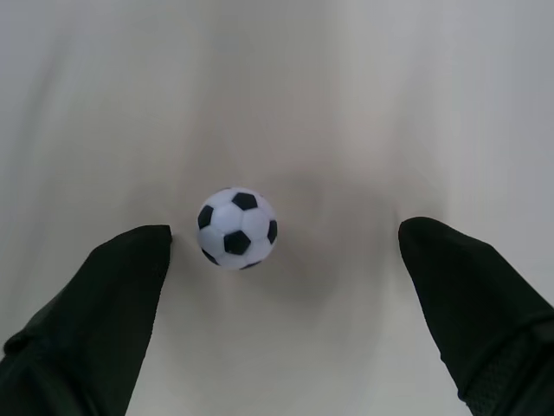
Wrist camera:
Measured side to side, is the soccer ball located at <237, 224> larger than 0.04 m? No.
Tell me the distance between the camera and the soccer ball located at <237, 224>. It's roughly 0.087 m from the lens.
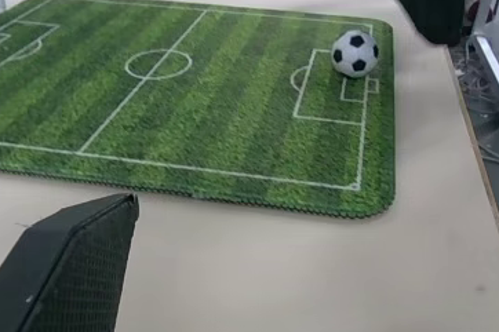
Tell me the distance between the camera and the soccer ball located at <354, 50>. It's roughly 0.261 m from the lens.
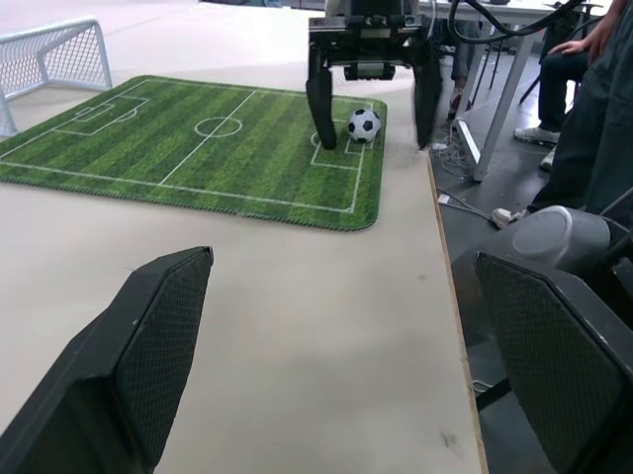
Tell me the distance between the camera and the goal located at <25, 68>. It's roughly 0.321 m from the lens.
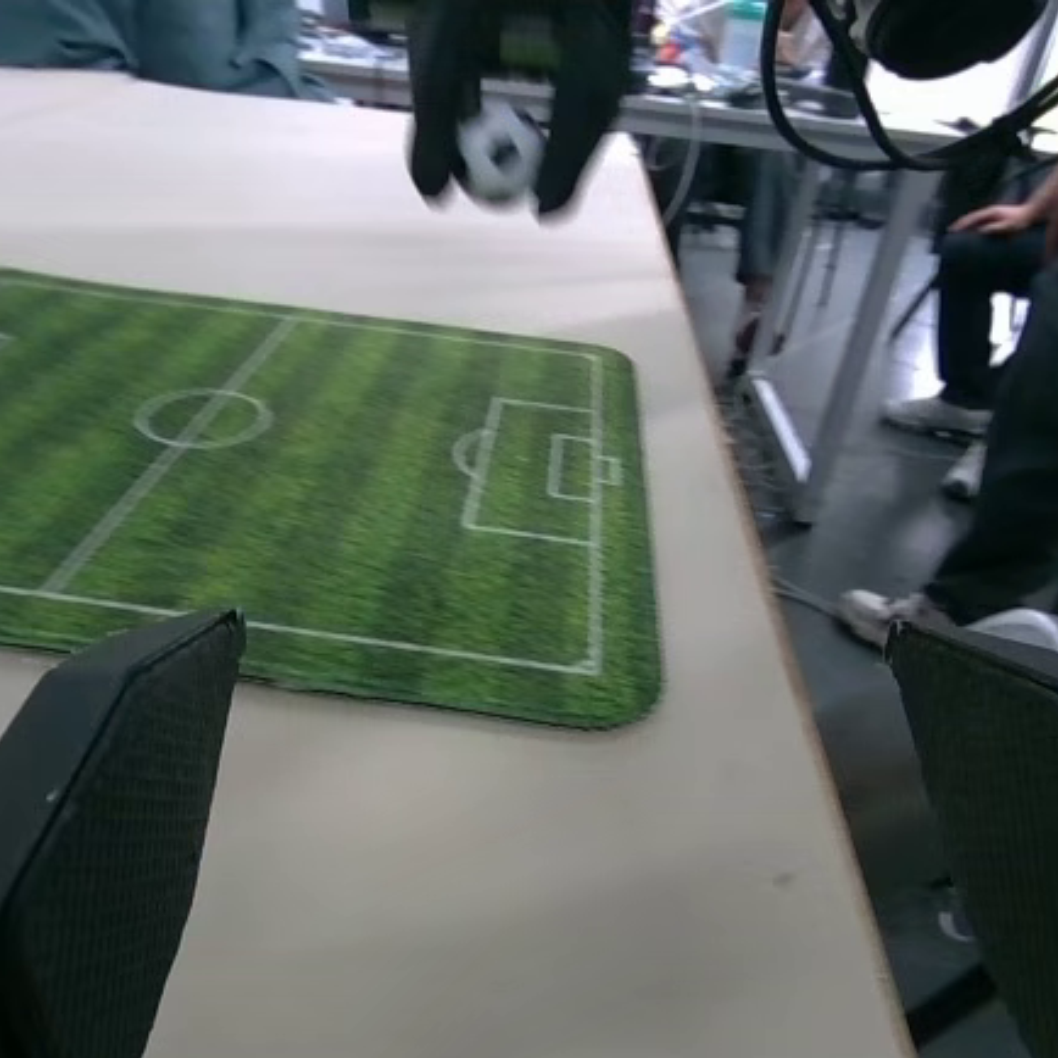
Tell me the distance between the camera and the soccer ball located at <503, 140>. It's roughly 0.236 m from the lens.
